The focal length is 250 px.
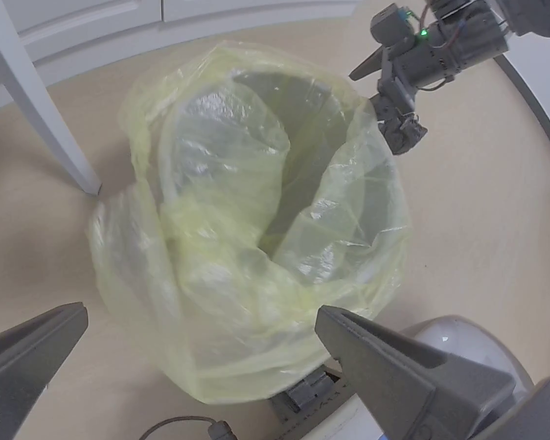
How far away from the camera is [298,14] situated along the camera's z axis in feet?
2.192

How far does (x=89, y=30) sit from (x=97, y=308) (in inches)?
20.61

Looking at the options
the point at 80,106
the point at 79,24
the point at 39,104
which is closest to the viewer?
the point at 39,104

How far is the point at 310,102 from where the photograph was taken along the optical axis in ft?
0.865

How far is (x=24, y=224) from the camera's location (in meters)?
0.291

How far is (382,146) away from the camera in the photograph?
247mm

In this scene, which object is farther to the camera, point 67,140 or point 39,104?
point 67,140

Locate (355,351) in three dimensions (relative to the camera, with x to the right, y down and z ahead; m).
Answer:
(0.028, 0.043, 0.081)

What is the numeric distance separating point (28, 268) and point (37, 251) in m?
0.034

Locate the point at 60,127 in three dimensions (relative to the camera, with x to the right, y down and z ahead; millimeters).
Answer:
(-231, -98, 198)

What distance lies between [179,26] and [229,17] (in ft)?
0.481

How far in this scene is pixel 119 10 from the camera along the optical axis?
32.6 centimetres

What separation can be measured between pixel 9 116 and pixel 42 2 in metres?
0.265

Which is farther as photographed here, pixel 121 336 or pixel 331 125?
pixel 121 336

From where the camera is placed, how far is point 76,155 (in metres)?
0.252

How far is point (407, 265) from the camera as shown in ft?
1.765

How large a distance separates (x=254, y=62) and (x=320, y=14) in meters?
0.781

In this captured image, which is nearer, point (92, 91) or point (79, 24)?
point (79, 24)

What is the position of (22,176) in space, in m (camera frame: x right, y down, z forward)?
(-0.451, -0.066, 0.305)

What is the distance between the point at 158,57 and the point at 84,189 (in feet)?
1.243

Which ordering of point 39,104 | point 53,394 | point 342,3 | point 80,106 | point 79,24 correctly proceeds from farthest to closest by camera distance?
point 342,3 → point 80,106 → point 79,24 → point 53,394 → point 39,104

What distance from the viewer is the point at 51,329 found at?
0.188 ft

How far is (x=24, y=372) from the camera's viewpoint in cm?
4.1
